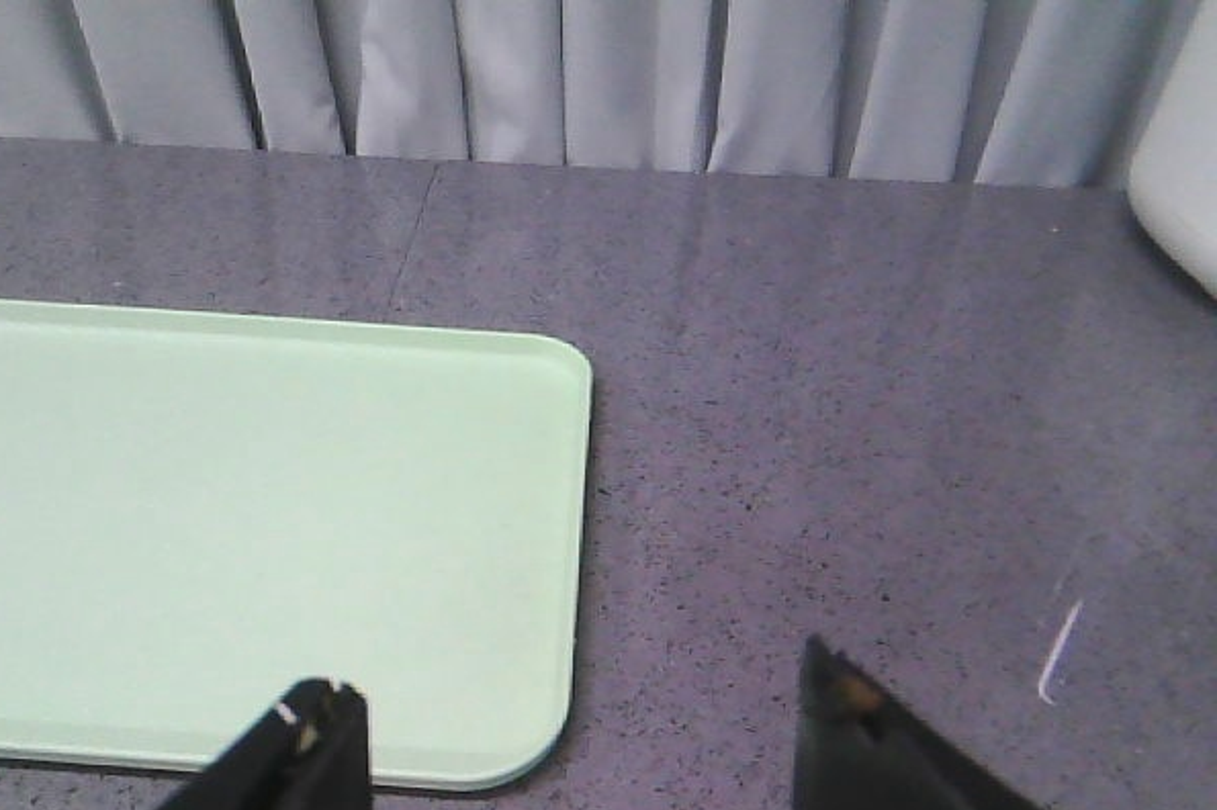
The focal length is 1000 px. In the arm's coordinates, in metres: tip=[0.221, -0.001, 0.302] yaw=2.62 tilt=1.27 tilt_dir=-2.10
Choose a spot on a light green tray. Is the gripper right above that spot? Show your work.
Light green tray: pixel (178, 512)
Where the gripper would land: below the image
Gap right in the image ≈ -0.161 m
Gap up in the image ≈ 0.249 m
Image right, in the arm's axes = (cos(yaw), sin(yaw)) = (cos(2.62), sin(2.62)) = (-0.867, 0.498)
Image up, in the arm's axes = (-sin(yaw), cos(yaw)) = (-0.498, -0.867)
Move = gap right × image right + gap up × image up = -0.161 × (-0.867, 0.498) + 0.249 × (-0.498, -0.867) = (0.016, -0.296) m
Target = tip + move = (0.221, -0.001) + (0.016, -0.296) = (0.237, -0.297) m
Length of the move = √(0.016² + (-0.296)²) = 0.296 m
Lined up (within 0.02 m)? 0.296 ≥ 0.02, so no
